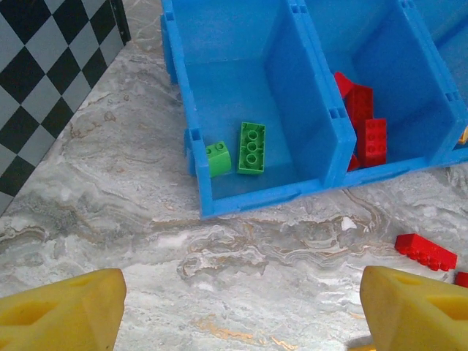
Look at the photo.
Is the blue bin at (252,61) more than 30cm from the gripper's fingertips in a straight line? Format: JSON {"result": true}
Would the green studded plastic brick at (252,133) be described as being to the right of the gripper? Format: JSON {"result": true}
For the blue bin at (252,61) to reach the green studded plastic brick at (252,133), which vertical direction in the image does it need to move? Format: JSON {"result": "down"}
After the gripper moves 70cm in its pointing direction, are the fingertips beyond the point level with the green studded plastic brick at (252,133)? Format: JSON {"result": true}
